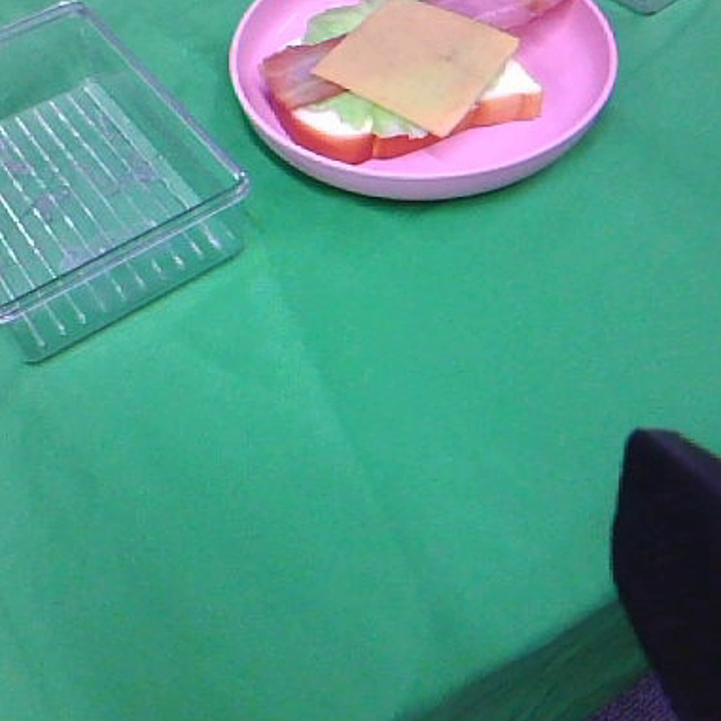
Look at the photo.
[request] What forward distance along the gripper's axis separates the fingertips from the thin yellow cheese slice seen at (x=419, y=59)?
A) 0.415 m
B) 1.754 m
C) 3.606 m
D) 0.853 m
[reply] A
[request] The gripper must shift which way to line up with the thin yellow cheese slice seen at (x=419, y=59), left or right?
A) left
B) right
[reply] B
